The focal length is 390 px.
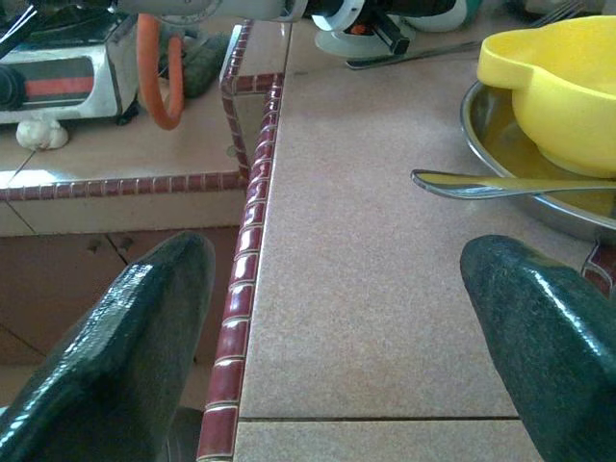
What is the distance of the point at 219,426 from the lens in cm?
15.2

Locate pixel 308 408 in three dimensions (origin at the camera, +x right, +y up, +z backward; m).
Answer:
(0.000, -0.072, -0.152)

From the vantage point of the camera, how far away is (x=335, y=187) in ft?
0.78

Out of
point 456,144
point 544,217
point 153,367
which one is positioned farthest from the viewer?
point 456,144

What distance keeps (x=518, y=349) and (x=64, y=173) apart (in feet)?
1.73

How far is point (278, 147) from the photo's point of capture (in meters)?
0.27

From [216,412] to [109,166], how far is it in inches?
15.89

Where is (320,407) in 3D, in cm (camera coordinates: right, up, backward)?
(0.5, -7.1, -15.2)

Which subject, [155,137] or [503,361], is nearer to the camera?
[503,361]

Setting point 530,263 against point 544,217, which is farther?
point 544,217

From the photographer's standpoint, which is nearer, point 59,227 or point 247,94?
point 247,94

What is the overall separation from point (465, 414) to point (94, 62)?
53.6 centimetres

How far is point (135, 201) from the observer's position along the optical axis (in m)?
0.45

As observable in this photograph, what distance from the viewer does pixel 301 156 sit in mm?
263

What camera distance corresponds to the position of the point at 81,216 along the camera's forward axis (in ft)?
1.57

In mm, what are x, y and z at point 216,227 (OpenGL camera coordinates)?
(-113, -2, -479)

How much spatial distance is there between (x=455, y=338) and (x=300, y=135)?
175 mm

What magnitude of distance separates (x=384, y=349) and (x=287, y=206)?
0.338 feet

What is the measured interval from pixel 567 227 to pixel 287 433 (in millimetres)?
159

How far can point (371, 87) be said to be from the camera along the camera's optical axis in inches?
12.42

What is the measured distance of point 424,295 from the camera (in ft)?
0.59

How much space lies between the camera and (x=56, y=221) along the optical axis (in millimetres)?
489

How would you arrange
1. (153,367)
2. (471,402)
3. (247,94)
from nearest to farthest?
1. (153,367)
2. (471,402)
3. (247,94)
